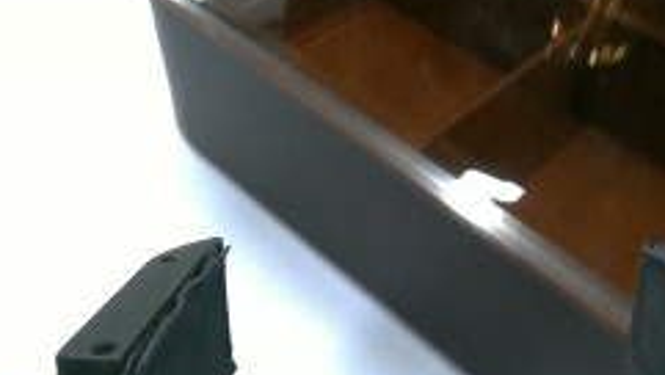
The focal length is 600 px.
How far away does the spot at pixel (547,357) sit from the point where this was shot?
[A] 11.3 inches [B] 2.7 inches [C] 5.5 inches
C
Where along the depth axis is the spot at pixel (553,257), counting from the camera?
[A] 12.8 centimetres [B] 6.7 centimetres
A
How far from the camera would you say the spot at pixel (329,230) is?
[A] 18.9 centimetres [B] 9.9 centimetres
A
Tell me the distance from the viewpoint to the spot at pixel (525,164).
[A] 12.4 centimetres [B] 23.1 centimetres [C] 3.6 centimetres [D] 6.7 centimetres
B
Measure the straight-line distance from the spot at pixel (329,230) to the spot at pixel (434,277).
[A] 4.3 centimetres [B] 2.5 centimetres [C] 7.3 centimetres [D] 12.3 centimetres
A
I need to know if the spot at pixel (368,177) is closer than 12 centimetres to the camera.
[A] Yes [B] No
B
